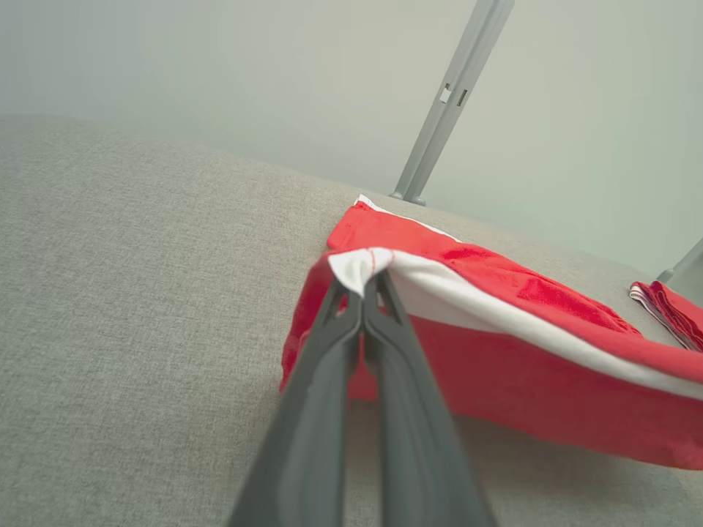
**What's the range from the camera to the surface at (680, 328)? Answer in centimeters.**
Roughly 41.2 cm.

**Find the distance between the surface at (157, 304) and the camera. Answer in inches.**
Roughly 8.6 in.

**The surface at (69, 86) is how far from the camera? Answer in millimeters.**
Roughly 582 mm.

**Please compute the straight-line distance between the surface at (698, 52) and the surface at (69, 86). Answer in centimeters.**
Roughly 122.6 cm.

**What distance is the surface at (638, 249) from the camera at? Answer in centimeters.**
Roughly 101.1 cm.

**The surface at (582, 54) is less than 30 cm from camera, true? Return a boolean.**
False

